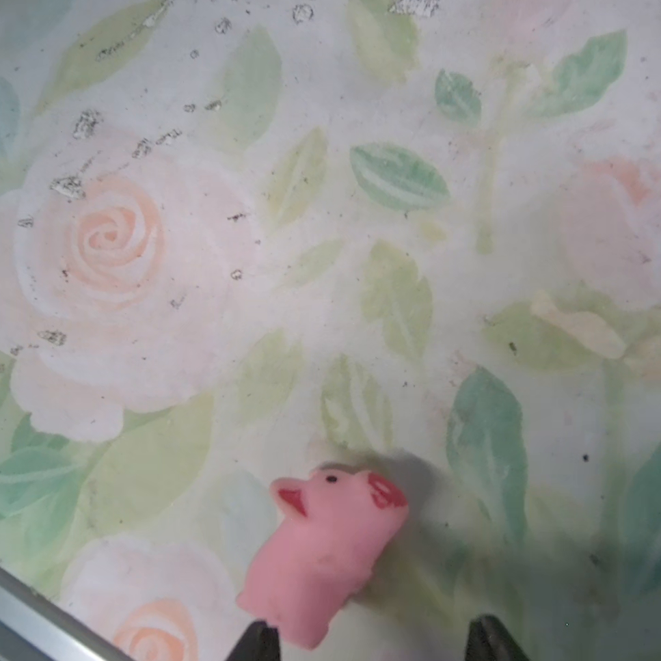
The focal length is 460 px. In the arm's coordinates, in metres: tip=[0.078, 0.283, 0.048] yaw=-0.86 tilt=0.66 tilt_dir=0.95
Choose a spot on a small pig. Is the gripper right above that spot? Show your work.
Small pig: at (325, 547)
Going straight down, the gripper lands at: (387, 586)
Offset right in the picture ≈ -0.013 m
Offset up in the picture ≈ 0.013 m
Picture right, in the arm's axes = (cos(yaw), sin(yaw)) = (cos(-0.86), sin(-0.86)) = (0.652, -0.758)
Picture up, in the arm's axes = (-sin(yaw), cos(yaw)) = (0.758, 0.652)
Move = offset right × picture right + offset up × picture up = -0.013 × (0.652, -0.758) + 0.013 × (0.758, 0.652) = (0.001, 0.018) m
Goal = tip + move = (0.078, 0.283) + (0.001, 0.018) = (0.079, 0.301) m
Distance to move = √(0.001² + 0.018²) = 0.018 m
Lined up (within 0.02 m)? 0.018 < 0.02, so yes
